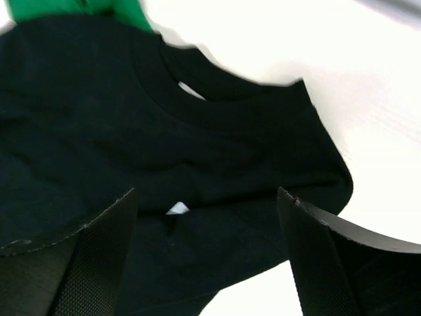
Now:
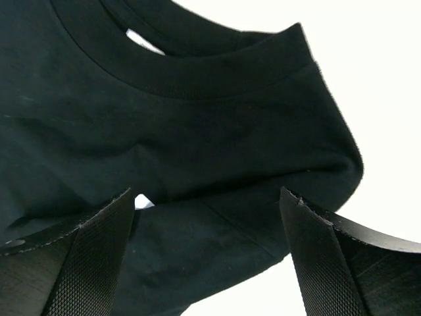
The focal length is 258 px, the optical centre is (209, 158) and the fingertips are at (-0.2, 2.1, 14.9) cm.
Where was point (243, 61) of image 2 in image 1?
[261, 105]
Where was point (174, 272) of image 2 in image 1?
[203, 263]
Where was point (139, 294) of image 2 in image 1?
[173, 283]
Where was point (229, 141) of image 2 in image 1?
[249, 163]
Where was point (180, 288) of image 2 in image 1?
[208, 276]
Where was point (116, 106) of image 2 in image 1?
[168, 135]
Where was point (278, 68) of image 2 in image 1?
[287, 110]
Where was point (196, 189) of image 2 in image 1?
[225, 198]
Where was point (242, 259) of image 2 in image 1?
[257, 254]
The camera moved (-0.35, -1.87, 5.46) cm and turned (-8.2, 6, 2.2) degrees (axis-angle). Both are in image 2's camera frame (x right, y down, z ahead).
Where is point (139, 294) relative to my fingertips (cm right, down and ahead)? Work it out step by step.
Match in image 1: (173, 283)
Lens distortion: small
With the camera's turn undone = (173, 283) rotated by (8.2, -6, -2.2) degrees = (152, 244)
Parallax in y = 244 − 294 = -50 px
Pixels from centre = 244 − 158 = 86 px
Depth = (focal length × move down − pixels from centre × move ahead) ÷ parallax = (258 × (-1.87) − 86 × 5.46) ÷ (-50) = (-482.46 − 469.56) ÷ (-50) = -952.02 ÷ (-50) = 19.0 cm
Right of the camera = (x − centre x) × depth ÷ focal length = (139 − 209) × 19.0 ÷ 258 = -5.2 cm
Down from the camera = (y − centre y) × depth ÷ focal length = (294 − 158) × 19.0 ÷ 258 = 10.0 cm
Offset = (right, down, depth) − fingertips = (-5.2, 10.0, 19.0) − (-0.2, 2.1, 14.9) = (-5.0, 7.9, 4.1) cm
Would closing now pinch that exact spot? no
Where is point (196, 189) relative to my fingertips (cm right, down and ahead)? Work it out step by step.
Match in image 1: (225, 198)
Lens distortion: small
With the camera's turn undone = (225, 198) rotated by (8.2, -6, -2.2) degrees = (199, 161)
Parallax in y = 161 − 189 = -28 px
Pixels from centre = 161 − 158 = 3 px
Depth = (focal length × move down − pixels from centre × move ahead) ÷ parallax = (258 × (-1.87) − 3 × 5.46) ÷ (-28) = (-482.46 − 16.38) ÷ (-28) = -498.84 ÷ (-28) = 17.8 cm
Right of the camera = (x − centre x) × depth ÷ focal length = (196 − 209) × 17.8 ÷ 258 = -0.9 cm
Down from the camera = (y − centre y) × depth ÷ focal length = (189 − 158) × 17.8 ÷ 258 = 2.1 cm
Offset = (right, down, depth) − fingertips = (-0.9, 2.1, 17.8) − (-0.2, 2.1, 14.9) = (-0.7, 0.0, 2.9) cm
Would closing now pinch that exact spot? no
